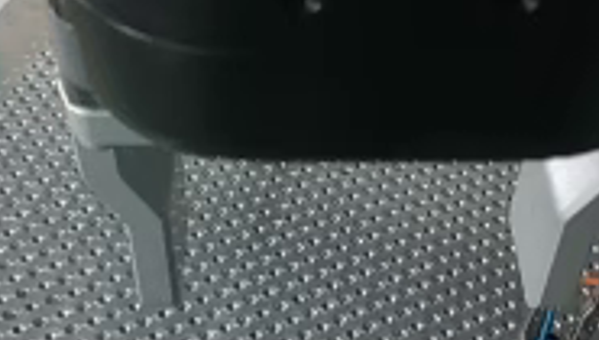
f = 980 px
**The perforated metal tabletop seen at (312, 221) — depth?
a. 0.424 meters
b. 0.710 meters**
b

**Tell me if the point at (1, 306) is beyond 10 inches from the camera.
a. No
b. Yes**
b

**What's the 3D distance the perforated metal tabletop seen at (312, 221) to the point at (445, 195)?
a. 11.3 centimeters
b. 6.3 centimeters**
a

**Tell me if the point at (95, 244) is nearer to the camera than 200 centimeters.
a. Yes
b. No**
a

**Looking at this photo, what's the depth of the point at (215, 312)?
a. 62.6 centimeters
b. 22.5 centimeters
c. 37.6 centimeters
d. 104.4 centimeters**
a

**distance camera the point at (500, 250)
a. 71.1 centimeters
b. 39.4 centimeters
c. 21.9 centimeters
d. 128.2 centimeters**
a

